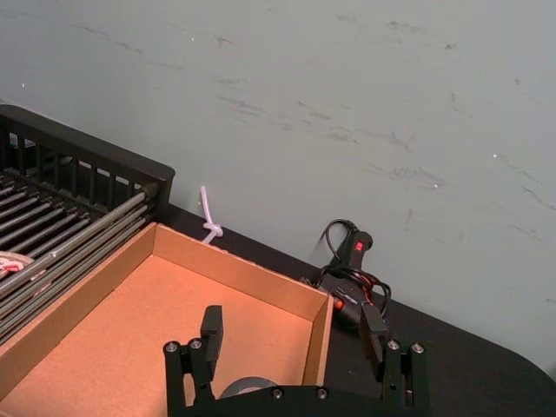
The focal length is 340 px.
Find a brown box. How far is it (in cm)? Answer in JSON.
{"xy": [88, 358], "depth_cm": 25.3}
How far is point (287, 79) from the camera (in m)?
0.370
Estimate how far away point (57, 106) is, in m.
0.467
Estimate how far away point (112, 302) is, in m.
0.301
